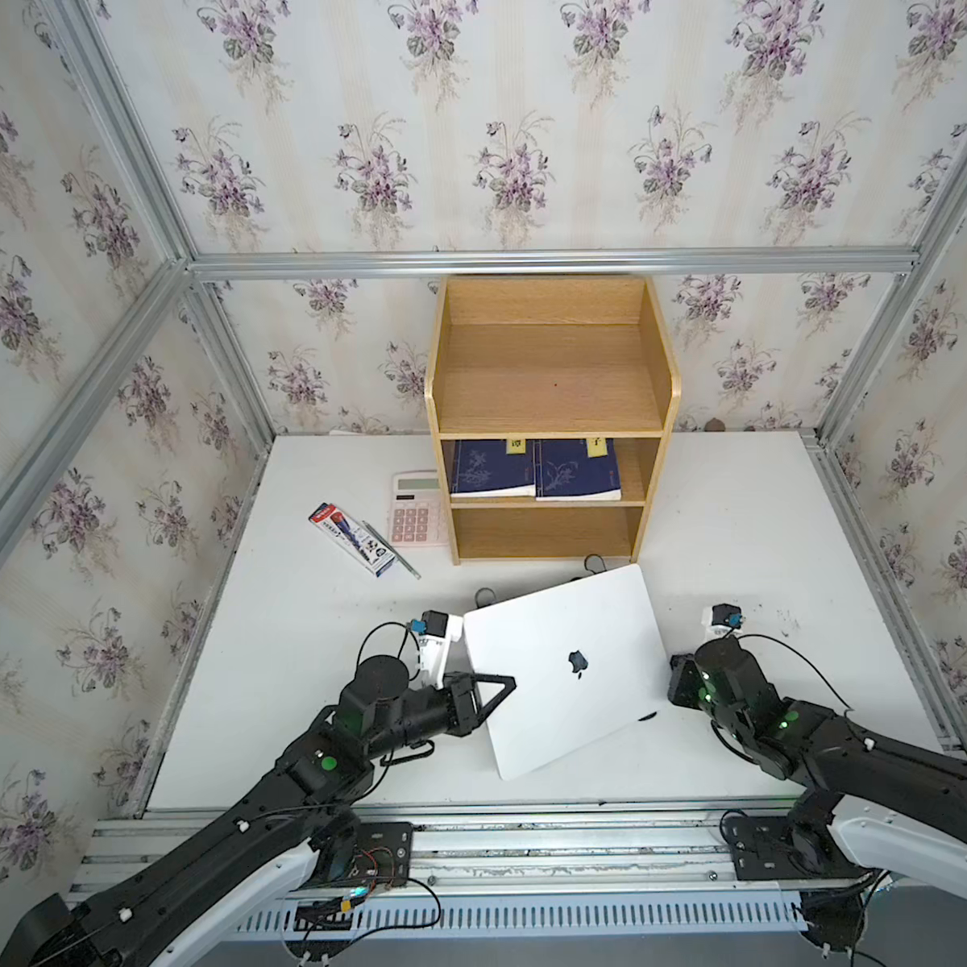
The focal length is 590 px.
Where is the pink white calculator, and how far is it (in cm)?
(417, 509), 108.1 cm
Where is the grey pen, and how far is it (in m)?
(368, 527), 1.075 m
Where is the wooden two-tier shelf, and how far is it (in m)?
(551, 411), 0.802 m
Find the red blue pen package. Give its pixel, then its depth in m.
(364, 549), 1.030 m
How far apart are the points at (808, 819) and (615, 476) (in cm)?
49.4
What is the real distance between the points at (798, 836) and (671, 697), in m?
0.202
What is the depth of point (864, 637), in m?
0.955
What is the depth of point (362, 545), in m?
1.035
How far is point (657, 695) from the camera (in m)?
0.850
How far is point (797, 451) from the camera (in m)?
1.221
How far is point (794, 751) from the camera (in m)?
0.606
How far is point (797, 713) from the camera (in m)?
0.652
